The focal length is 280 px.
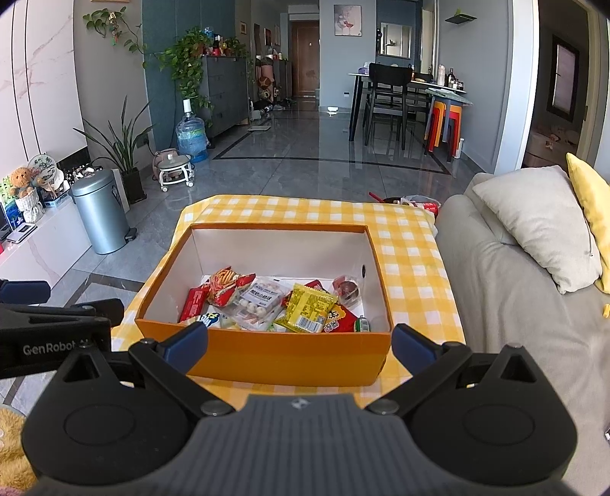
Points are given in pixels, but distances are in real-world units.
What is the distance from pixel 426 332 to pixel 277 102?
17.021ft

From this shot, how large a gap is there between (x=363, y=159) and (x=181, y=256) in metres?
2.217

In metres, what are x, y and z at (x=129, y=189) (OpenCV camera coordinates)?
(-1.168, -0.463, 1.647)

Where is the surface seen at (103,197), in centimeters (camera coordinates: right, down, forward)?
(-95.8, -29.2, 112.2)

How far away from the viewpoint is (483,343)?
1.718 feet

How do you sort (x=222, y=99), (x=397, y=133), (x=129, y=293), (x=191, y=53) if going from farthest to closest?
(x=397, y=133) > (x=222, y=99) > (x=191, y=53) > (x=129, y=293)

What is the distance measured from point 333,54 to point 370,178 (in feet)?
10.781

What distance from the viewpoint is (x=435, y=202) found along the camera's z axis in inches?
42.40

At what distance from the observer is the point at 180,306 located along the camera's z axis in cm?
41.1

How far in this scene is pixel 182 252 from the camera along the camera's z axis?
0.427 m

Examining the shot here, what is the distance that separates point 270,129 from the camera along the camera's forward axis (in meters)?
3.248

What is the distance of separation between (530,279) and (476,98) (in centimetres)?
248.7

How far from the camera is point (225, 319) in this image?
1.193 ft

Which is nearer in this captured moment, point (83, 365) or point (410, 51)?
point (83, 365)

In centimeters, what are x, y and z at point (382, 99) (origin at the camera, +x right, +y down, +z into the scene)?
(97.1, -189.8, 295.7)

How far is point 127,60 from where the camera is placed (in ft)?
4.864

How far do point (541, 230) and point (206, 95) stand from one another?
9.134 feet

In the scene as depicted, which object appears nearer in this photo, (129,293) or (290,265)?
(290,265)

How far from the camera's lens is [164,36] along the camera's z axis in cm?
175.7

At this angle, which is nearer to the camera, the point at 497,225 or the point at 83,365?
the point at 83,365

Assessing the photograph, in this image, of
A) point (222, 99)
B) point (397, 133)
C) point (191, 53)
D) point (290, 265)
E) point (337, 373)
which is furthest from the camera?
point (397, 133)

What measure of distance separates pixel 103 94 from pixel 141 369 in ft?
7.201

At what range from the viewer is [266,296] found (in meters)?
0.426
